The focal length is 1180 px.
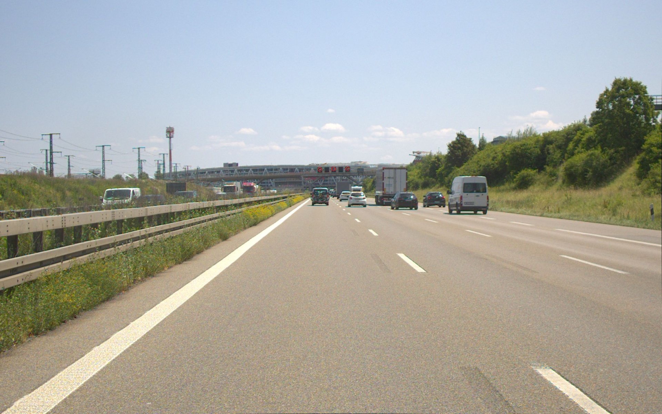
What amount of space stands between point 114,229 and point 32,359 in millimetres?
10446

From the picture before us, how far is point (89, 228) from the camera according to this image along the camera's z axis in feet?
61.1

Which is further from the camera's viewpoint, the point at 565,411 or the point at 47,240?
the point at 47,240

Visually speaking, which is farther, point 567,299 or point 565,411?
point 567,299

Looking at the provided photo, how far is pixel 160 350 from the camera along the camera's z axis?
1122cm

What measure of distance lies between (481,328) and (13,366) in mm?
5265

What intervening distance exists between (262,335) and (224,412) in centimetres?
435

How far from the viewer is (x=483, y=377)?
9721 millimetres

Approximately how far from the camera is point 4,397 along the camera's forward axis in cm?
858

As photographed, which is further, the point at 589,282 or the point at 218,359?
the point at 589,282

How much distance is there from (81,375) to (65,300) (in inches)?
141

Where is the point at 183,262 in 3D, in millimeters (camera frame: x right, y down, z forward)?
(-2896, 1168, 23544)

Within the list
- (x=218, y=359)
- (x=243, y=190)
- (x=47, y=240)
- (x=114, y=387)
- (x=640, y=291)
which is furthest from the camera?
(x=243, y=190)

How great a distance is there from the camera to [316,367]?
10.2 metres

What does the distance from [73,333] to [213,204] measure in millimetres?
23969

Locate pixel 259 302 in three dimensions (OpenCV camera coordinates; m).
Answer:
(-0.93, 1.33, 15.85)

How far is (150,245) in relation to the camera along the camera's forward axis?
834 inches

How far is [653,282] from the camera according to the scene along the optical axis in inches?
764

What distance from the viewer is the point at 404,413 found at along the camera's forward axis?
318 inches

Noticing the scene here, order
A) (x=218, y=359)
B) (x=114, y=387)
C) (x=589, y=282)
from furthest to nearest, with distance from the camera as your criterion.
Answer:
(x=589, y=282) > (x=218, y=359) > (x=114, y=387)

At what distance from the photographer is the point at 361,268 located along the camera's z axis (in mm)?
22583

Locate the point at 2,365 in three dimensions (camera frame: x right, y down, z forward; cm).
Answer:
(-280, 139, 1015)

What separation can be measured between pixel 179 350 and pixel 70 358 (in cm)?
110
